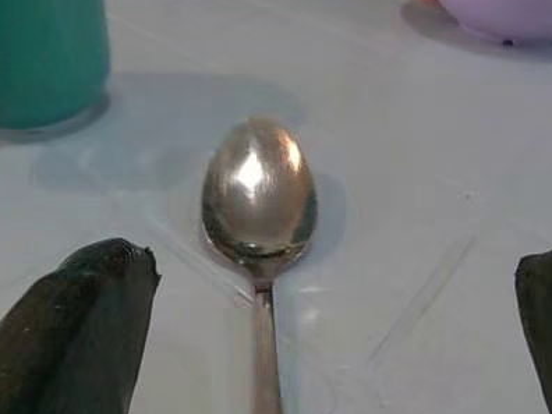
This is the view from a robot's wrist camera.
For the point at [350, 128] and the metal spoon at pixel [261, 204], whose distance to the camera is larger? The point at [350, 128].
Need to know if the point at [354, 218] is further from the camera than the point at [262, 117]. No.
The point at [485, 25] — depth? 37.5 centimetres.
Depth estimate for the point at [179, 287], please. 17.8 centimetres.
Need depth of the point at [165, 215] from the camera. 21.0 centimetres.
